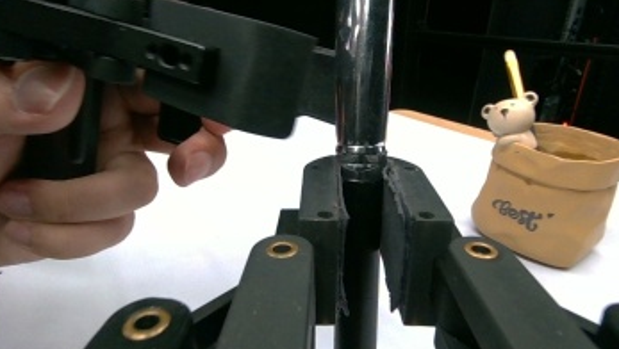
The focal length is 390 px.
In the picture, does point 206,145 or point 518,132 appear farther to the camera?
point 518,132

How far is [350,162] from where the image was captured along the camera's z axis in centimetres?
9.4

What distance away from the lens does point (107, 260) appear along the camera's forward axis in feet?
0.868

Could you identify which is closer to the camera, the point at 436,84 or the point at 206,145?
the point at 206,145

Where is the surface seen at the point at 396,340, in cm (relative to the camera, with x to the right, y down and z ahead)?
(4.5, 8.6, 19.6)

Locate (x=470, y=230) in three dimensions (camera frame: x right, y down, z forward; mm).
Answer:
(123, 43, 289)

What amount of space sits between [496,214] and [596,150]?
0.079 meters

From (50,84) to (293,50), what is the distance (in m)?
0.077

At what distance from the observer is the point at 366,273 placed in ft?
0.310

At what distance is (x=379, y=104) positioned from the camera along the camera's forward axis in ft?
0.300

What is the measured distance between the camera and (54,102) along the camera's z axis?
0.124 meters

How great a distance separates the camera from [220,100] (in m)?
0.116

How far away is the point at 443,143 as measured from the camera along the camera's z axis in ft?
1.585

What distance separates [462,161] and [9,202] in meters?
0.401

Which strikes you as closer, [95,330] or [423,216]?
[423,216]

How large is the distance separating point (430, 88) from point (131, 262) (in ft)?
4.750

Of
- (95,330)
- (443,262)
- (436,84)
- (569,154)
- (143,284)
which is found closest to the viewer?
(443,262)

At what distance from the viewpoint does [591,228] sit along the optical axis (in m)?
0.232

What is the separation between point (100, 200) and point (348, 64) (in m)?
0.116

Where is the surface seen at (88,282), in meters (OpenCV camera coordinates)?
(-0.139, 0.068, 0.244)

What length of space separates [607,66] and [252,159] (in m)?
1.831

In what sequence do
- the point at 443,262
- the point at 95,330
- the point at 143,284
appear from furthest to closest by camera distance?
the point at 143,284, the point at 95,330, the point at 443,262

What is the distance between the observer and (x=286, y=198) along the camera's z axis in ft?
1.132
